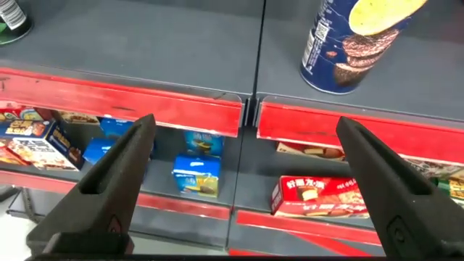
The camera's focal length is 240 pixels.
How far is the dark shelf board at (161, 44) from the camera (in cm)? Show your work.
True size ≈ 26.6 cm
Edges: (20, 40), (257, 48)
Size in the image = √((257 - 20)² + (48 - 40)²) = 237 px
Depth = focal length · true size / size in the image = 240 · 26.6 / 237 = 26.9 cm
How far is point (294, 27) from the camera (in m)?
0.291
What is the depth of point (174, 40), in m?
0.274
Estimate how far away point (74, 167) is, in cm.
55.9
